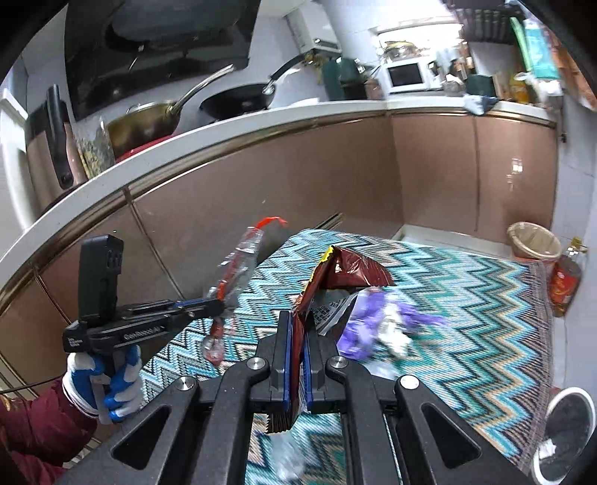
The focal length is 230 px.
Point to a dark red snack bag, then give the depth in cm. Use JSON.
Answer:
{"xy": [335, 275], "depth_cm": 9.7}

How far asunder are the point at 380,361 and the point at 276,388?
0.778ft

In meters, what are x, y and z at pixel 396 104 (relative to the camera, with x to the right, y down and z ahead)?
(0.505, -0.777, 0.874)

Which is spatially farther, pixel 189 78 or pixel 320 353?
pixel 189 78

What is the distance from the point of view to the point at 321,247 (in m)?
0.521

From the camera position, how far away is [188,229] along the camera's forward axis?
454mm

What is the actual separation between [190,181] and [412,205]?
1155mm

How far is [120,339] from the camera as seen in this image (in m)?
0.141

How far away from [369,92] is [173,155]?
131.3cm

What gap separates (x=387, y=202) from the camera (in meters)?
1.063

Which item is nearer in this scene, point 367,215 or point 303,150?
point 303,150

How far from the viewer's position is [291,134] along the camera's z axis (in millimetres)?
579

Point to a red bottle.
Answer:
(566, 284)

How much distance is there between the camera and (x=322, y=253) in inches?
19.61

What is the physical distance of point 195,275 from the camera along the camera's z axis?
48.9 centimetres

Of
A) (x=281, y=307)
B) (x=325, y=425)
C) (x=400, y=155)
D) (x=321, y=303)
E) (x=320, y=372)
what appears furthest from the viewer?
(x=400, y=155)

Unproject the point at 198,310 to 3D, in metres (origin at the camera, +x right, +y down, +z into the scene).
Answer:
(-0.095, 0.051, 0.210)

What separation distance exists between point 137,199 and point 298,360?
44.1 cm

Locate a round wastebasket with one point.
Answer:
(534, 240)

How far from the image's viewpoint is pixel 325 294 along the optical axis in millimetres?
105
